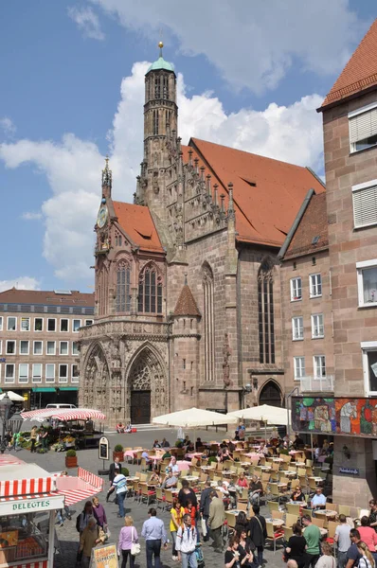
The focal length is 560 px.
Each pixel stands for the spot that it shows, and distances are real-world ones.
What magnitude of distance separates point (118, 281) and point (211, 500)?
29127 mm

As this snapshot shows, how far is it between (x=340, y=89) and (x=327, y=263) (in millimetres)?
12864

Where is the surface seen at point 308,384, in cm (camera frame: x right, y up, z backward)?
(463, -390, -2172)

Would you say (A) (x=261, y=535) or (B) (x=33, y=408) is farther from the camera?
(B) (x=33, y=408)

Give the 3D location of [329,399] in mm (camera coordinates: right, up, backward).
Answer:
(3748, -3066, -14961)

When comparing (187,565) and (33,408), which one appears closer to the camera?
(187,565)

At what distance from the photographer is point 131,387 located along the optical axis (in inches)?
1503

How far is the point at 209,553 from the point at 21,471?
17.9 feet

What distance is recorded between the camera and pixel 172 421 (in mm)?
22406

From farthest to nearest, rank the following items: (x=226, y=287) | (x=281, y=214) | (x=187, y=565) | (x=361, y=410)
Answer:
(x=281, y=214) > (x=226, y=287) > (x=361, y=410) > (x=187, y=565)

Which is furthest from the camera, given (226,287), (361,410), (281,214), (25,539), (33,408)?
(33,408)

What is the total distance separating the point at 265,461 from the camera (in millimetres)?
20781

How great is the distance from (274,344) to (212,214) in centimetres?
939

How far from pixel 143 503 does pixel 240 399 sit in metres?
17.3

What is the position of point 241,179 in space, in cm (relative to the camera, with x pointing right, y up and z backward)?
(394, 785, -4209)

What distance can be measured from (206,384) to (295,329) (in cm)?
938

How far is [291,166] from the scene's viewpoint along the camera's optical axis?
48750 mm

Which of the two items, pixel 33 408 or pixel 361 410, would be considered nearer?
pixel 361 410

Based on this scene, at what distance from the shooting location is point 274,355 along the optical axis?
3612cm

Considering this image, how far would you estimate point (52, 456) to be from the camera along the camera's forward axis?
84.2 feet

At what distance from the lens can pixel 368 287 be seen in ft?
48.4

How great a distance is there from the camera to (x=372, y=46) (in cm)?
1628

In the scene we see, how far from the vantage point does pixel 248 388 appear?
111 feet
